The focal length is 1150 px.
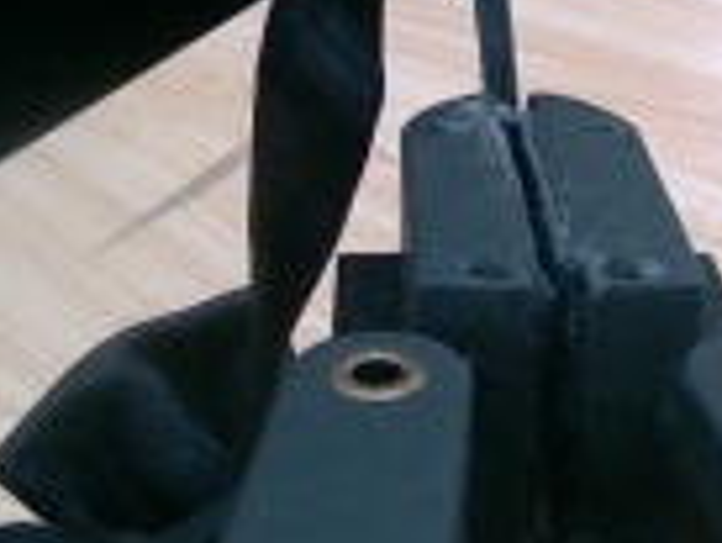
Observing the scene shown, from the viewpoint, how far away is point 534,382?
8.2 cm

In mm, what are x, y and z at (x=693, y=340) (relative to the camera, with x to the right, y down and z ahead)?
(23, 5, 80)

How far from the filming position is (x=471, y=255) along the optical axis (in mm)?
84

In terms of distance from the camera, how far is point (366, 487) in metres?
0.063

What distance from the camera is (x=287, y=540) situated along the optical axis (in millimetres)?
59

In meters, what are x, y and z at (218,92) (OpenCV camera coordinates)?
(-0.056, -0.072, 0.454)

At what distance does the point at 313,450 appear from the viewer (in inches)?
2.57

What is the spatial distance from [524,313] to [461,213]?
12 mm

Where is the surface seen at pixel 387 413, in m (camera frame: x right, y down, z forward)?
(0.002, 0.008, 0.068)

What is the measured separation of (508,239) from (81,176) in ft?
1.176

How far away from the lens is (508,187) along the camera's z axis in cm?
9.3

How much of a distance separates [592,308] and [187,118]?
380mm

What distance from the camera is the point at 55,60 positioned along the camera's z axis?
1.276 m

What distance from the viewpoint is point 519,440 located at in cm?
8.3

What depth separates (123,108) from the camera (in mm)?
453
